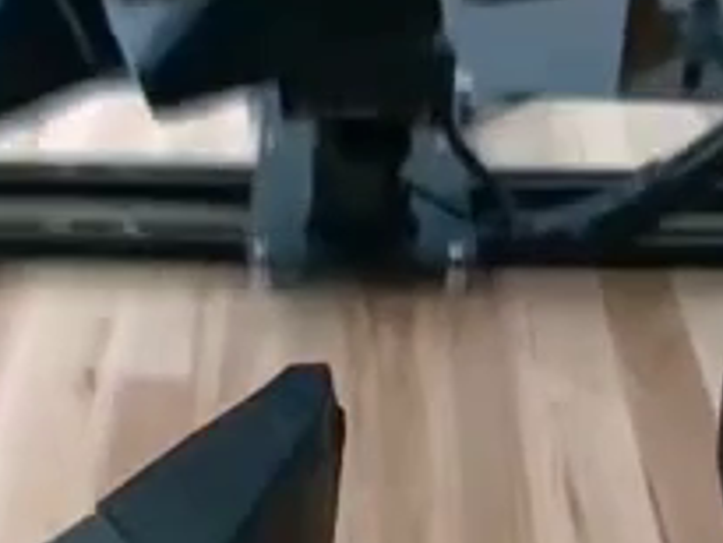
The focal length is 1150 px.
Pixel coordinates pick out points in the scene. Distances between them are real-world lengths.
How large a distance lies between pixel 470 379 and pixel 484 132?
22.2cm

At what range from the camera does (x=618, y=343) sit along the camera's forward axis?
23.74 inches

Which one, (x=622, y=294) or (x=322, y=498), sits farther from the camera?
(x=622, y=294)

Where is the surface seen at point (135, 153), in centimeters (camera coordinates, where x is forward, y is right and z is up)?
(71.7, -13.8, 7.4)

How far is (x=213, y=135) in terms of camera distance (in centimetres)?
73.4

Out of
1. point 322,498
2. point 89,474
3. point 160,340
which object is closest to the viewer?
point 322,498

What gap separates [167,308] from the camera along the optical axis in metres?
0.624

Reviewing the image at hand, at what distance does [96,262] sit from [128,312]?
48 millimetres

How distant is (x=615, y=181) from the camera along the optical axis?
2.239 feet

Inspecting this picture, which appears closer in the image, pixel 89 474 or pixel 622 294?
pixel 89 474

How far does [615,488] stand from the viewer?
52.8cm

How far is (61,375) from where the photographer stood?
1.915 feet

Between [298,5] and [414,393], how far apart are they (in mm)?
354

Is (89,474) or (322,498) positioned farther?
(89,474)

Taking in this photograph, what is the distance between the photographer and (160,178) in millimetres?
691

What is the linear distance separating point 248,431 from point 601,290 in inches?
22.26

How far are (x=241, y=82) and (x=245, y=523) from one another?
0.171 m

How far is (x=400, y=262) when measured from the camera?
25.08 inches

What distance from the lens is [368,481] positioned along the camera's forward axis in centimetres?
53.2

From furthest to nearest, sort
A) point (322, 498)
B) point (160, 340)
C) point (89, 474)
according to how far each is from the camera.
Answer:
point (160, 340) → point (89, 474) → point (322, 498)

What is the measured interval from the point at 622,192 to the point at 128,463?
0.985 feet

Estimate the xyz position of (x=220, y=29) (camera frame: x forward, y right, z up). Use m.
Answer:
(0.229, -0.028, 0.048)

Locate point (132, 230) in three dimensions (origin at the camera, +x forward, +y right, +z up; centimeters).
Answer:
(65.3, -12.7, 2.3)
